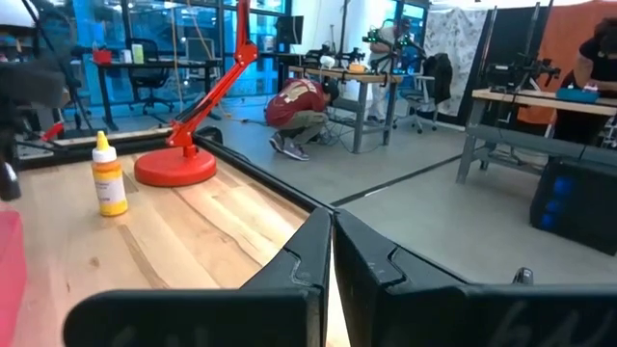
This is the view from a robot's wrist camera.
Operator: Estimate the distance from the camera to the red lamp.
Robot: 58.1 centimeters.
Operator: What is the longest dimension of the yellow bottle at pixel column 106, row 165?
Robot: 12.0 centimeters.
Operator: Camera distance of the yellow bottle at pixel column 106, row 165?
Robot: 42.5 centimeters.
